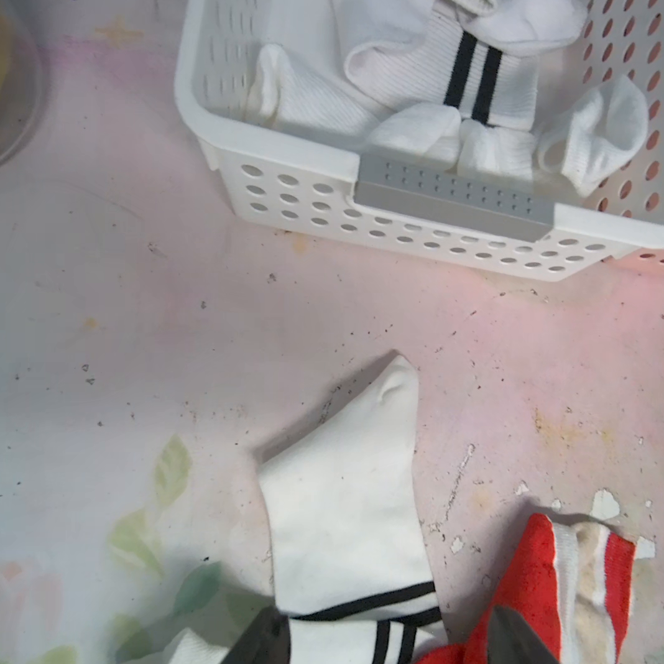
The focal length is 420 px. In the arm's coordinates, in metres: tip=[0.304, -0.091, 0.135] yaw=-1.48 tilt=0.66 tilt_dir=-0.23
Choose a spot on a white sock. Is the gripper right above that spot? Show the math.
White sock: pixel (342, 510)
Where the gripper would land: (334, 518)
Gap right in the picture ≈ 0.004 m
Gap up in the picture ≈ 0.003 m
Picture right, in the arm's axes = (cos(yaw), sin(yaw)) = (cos(-1.48), sin(-1.48)) = (0.091, -0.996)
Picture up, in the arm's axes = (-sin(yaw), cos(yaw)) = (0.996, 0.091)
Move = gap right × picture right + gap up × picture up = 0.004 × (0.091, -0.996) + 0.003 × (0.996, 0.091) = (0.003, -0.004) m
Goal = tip + move = (0.304, -0.091) + (0.003, -0.004) = (0.307, -0.095) m
Distance to move = √(0.003² + (-0.004)²) = 0.005 m
Lined up (within 0.02 m)? 0.005 < 0.02, so yes
